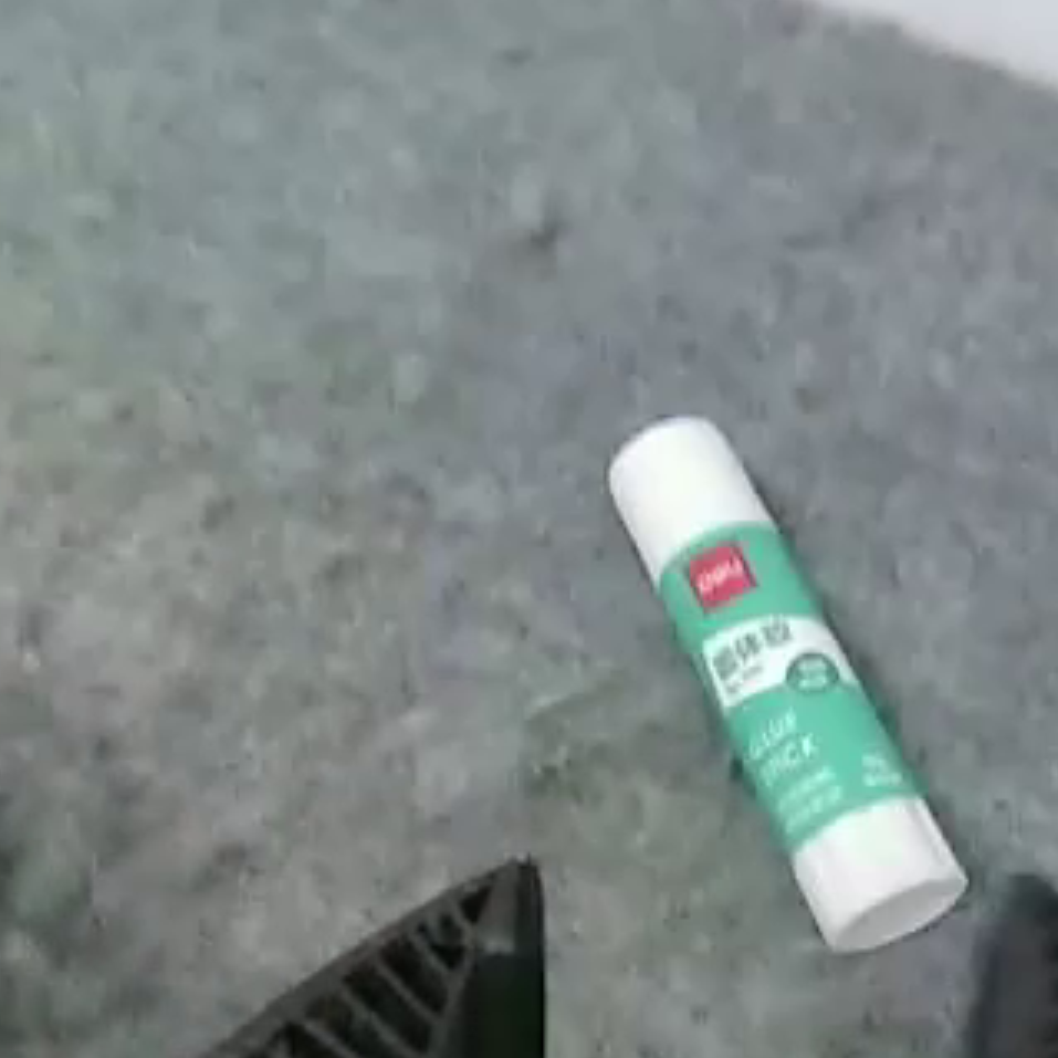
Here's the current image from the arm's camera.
Length of the glue stick (longest side), in inches? 3 inches
Camera distance of the glue stick, in inches? 8 inches
the glue stick broader than 2 inches no
